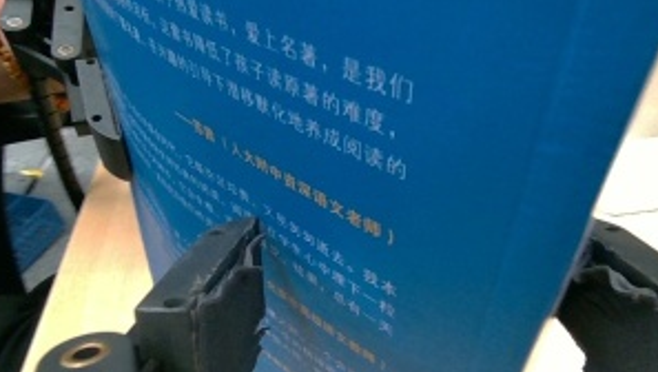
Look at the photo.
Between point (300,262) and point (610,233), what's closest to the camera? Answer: point (610,233)
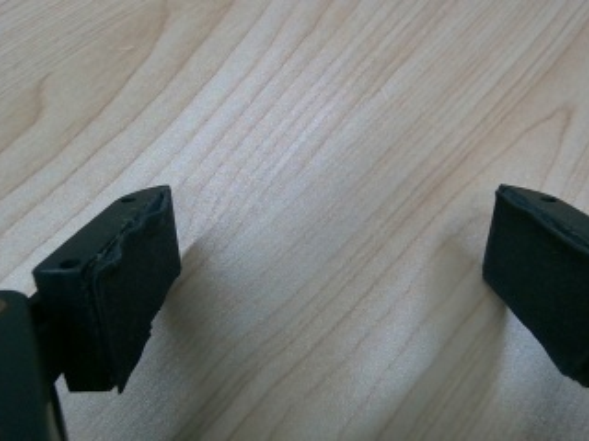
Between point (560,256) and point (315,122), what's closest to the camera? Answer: point (560,256)
